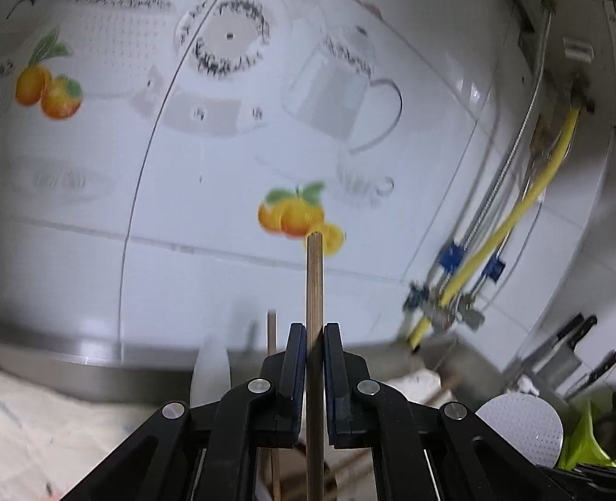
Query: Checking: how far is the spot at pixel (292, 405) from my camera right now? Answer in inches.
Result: The range from the camera to the spot at pixel (292, 405) is 2.9in.
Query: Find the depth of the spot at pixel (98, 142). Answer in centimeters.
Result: Relative to the camera, the spot at pixel (98, 142) sits at a depth of 14.2cm.
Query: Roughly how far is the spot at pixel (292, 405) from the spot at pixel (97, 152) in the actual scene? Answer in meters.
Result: The 3D distance between the spot at pixel (292, 405) and the spot at pixel (97, 152) comes to 0.192m.
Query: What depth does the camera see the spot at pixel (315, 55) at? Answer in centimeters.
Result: From the viewpoint of this photo, the spot at pixel (315, 55) is 18.2cm away.
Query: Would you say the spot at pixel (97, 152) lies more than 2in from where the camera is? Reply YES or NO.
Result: YES
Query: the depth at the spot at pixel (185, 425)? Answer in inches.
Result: The camera sees the spot at pixel (185, 425) at a depth of 2.4in.
